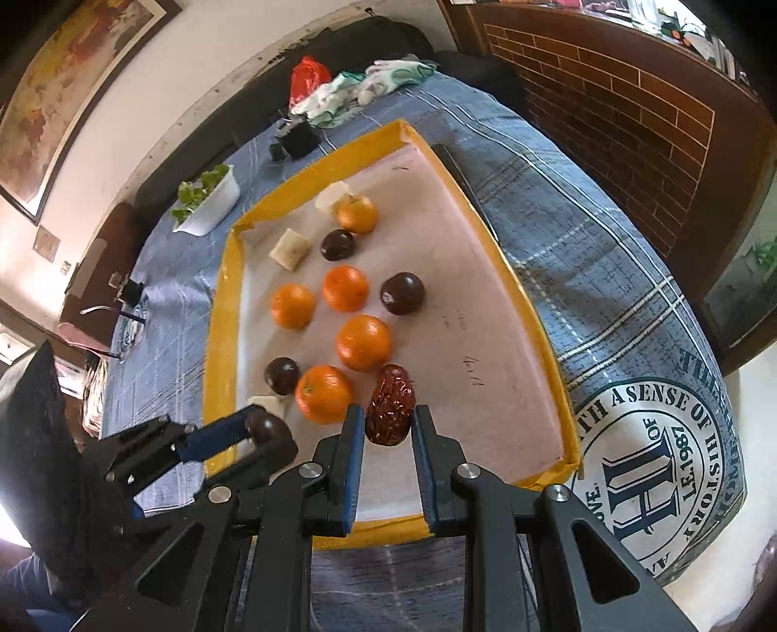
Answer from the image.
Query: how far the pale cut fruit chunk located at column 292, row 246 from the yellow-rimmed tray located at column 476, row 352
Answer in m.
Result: 0.187m
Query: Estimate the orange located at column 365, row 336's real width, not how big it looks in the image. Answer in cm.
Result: 3.4cm
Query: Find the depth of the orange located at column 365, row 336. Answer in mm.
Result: 177mm
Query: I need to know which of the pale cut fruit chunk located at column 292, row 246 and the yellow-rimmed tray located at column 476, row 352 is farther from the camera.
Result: the pale cut fruit chunk
